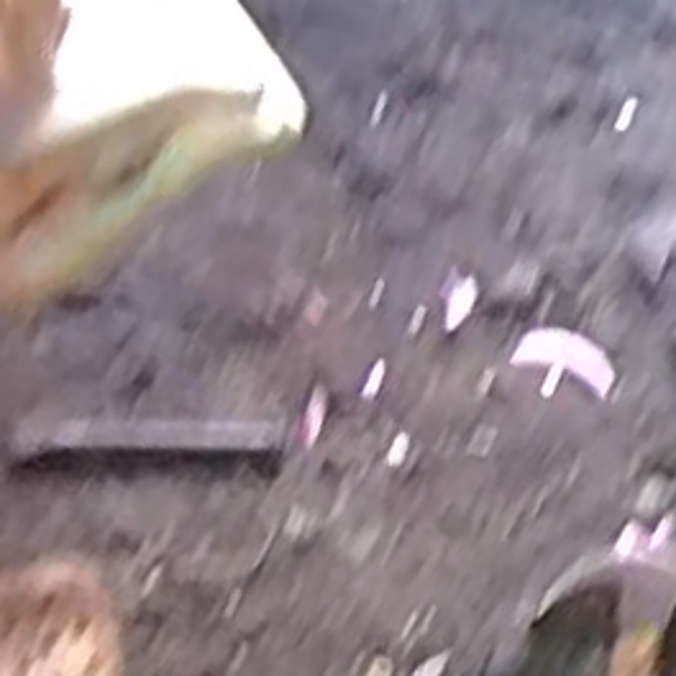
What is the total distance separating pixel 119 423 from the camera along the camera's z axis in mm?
952

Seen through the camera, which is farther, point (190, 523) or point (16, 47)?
point (190, 523)

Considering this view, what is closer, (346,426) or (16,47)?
(16,47)

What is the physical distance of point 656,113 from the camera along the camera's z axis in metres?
1.04

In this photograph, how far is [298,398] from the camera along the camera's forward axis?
961 mm

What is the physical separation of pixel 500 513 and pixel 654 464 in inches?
4.16

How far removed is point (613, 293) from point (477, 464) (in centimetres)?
15.3

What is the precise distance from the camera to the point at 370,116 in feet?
3.38

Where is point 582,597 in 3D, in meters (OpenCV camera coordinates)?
(0.150, 0.159, 0.893)

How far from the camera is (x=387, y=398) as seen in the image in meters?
0.96

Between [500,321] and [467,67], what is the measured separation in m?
0.19

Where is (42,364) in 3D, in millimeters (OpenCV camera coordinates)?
(-191, 18, 961)

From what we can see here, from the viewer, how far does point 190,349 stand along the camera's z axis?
0.97 metres

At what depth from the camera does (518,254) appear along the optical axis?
39.35 inches

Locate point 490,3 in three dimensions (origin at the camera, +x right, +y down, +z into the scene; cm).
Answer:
(10.8, -23.5, 106.2)

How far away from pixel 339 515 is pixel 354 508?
11 mm

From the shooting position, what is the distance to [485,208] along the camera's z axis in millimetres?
1011

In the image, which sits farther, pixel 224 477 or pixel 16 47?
pixel 224 477

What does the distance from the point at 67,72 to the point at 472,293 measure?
530mm

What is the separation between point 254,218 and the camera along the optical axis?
99.9 cm

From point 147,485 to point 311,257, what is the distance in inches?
7.41
